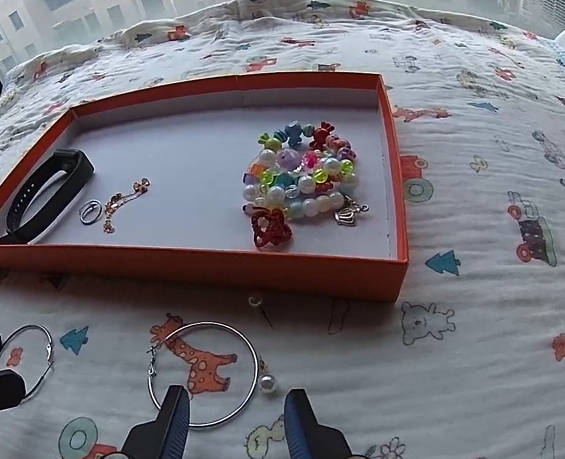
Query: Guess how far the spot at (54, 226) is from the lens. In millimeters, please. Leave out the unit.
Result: 219
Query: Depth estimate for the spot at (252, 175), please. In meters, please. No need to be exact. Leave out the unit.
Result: 0.21
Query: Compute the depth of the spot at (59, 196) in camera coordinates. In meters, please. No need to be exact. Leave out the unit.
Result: 0.22
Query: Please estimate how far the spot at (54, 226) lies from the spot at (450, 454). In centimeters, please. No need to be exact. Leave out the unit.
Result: 27
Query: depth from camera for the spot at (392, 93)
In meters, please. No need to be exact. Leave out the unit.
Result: 0.29
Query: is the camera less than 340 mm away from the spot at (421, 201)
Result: yes
